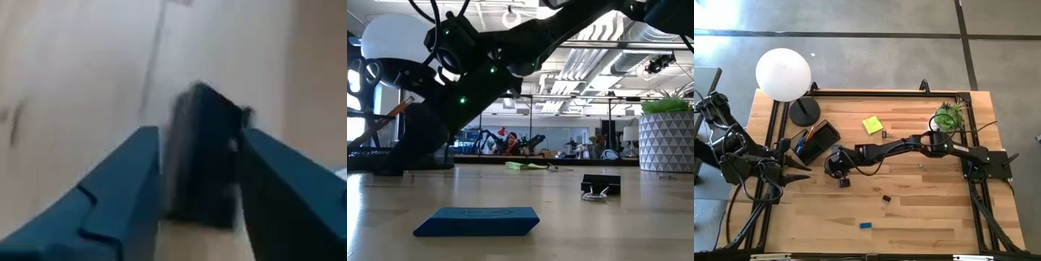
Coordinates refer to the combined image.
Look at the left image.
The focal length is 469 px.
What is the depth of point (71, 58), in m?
0.135
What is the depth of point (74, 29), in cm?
13.9
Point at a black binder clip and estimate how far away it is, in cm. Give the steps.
Pixel: (205, 183)
Edge pixels: (192, 223), (212, 88)
Size in pixels = √((212 - 192)² + (223 - 88)²) = 136 px
Physical size ≈ 3.5 cm
Depth = focal length × physical size / size in pixels = 469 × 3.5 / 136 = 12.1 cm
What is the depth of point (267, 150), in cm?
9.0
